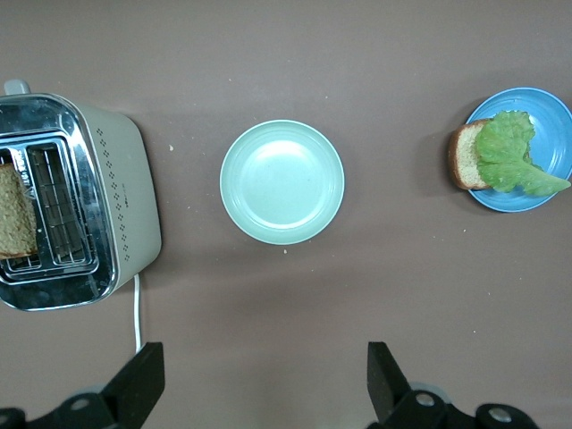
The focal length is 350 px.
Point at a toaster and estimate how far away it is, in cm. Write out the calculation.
Location: (78, 156)
Endpoints: (80, 104), (80, 305)
Span in the image = 305 - 104 = 201 px
Physical span ≈ 23.7 cm
Distance from the camera = focal length · physical span / span in the image = 350 · 23.7 / 201 = 41.3 cm
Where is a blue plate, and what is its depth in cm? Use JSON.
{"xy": [550, 118], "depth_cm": 56.2}
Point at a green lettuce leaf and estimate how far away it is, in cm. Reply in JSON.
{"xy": [505, 165], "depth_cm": 52.9}
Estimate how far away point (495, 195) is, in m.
0.578
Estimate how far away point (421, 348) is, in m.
0.633
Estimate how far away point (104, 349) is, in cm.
61.6
